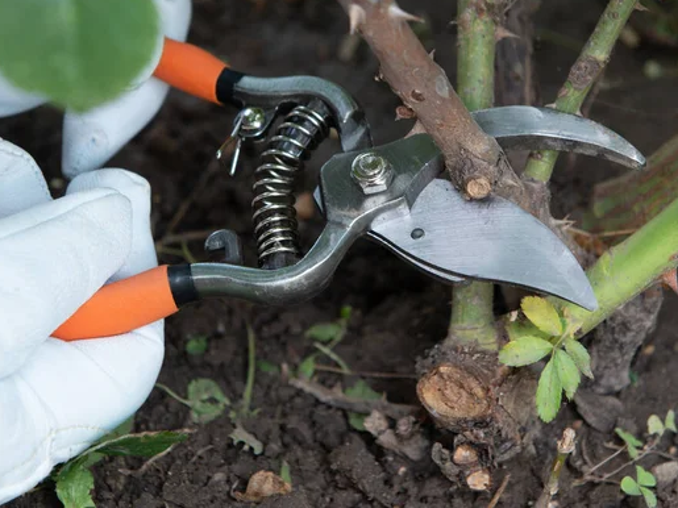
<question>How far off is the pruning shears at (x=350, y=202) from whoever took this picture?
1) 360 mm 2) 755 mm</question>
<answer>1)</answer>
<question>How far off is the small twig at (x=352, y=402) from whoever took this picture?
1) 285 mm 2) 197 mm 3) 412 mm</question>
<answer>3)</answer>
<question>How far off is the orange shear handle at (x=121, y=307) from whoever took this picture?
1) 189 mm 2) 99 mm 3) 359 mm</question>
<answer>3)</answer>
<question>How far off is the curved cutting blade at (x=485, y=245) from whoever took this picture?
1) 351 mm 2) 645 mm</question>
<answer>1)</answer>
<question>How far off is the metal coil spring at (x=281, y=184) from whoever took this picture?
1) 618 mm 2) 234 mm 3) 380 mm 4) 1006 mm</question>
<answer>3)</answer>
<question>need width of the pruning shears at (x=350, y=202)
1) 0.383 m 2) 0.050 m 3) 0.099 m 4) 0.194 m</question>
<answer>2)</answer>
